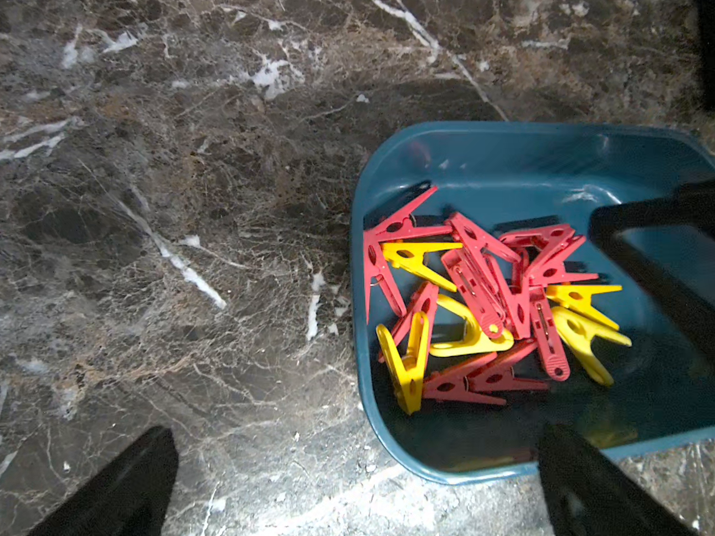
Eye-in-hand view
Question: Would light from a torch held at the red plastic clothespin at (x=469, y=281) have to travel left or right across the picture to reach the yellow clothespin at (x=577, y=329)?
Answer: Right.

Question: In the camera's image, would moving the red plastic clothespin at (x=469, y=281) straight to the left head it toward the yellow clothespin at (x=577, y=329)?
Answer: No.

